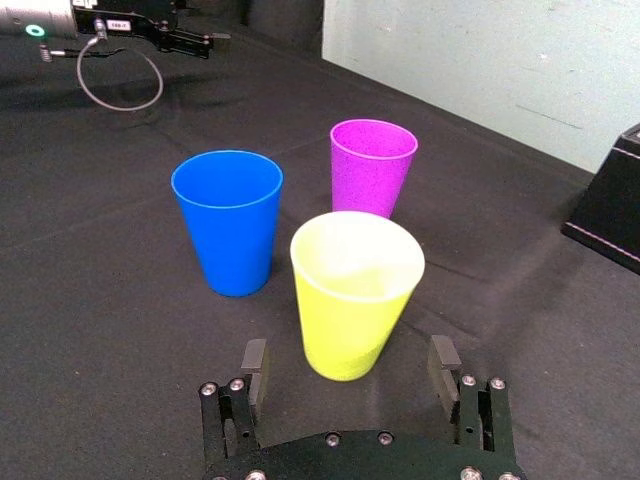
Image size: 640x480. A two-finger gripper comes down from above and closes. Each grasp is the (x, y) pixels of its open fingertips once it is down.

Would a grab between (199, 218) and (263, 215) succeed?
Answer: No

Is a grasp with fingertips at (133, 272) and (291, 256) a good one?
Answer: No

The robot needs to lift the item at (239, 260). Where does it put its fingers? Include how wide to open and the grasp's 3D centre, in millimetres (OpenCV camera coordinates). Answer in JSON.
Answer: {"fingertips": [[161, 221], [298, 212]], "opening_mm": 85, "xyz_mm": [-58, -19, 250]}

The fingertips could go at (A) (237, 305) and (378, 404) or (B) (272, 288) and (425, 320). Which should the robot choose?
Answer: B

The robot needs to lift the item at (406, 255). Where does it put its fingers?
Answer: [[271, 275], [432, 306]]

